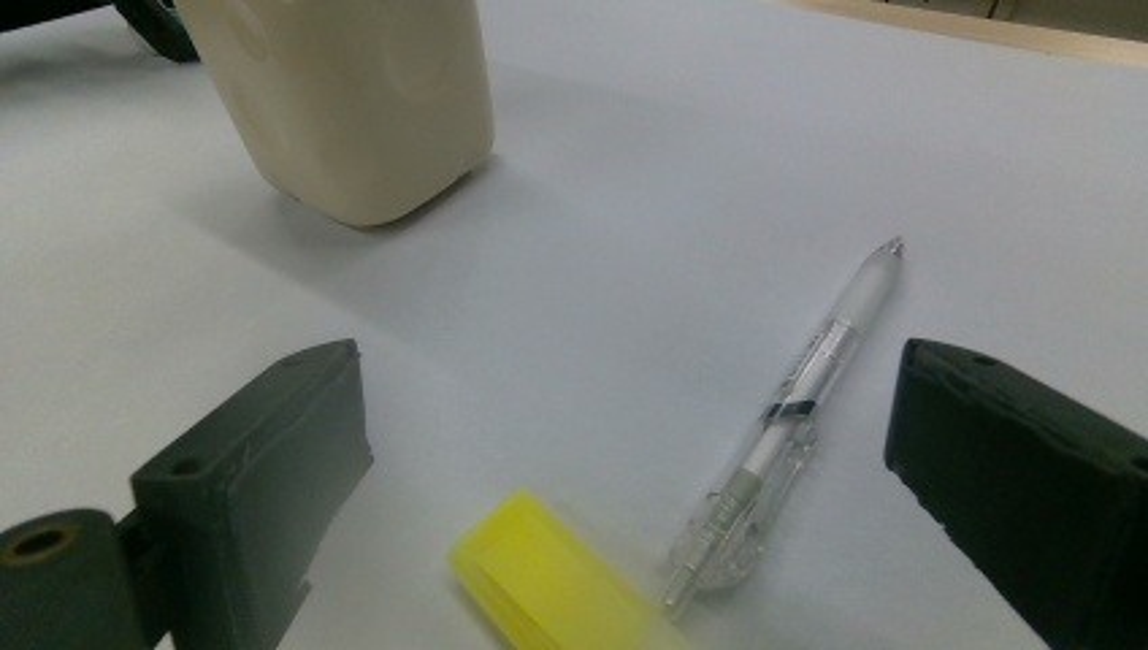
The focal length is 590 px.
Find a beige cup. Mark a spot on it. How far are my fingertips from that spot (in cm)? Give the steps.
Where the fingertips would meet: pixel (619, 358), depth ≈ 11.2 cm
Beige cup: pixel (347, 77), depth ≈ 18.0 cm
Forward = object depth - fingertip depth = 18.0 - 11.2 = 6.8 cm
Right of the fingertips ≈ -7.8 cm
Down from the fingertips ≈ -8.2 cm
Distance = sqrt(forward^2 + right^2 + down^2) = sqrt(6.8^2 + (-7.8)^2 + (-8.2)^2) = 13.2 cm
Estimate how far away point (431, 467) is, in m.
0.154
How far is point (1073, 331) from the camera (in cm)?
17.1
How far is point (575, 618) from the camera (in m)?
0.113
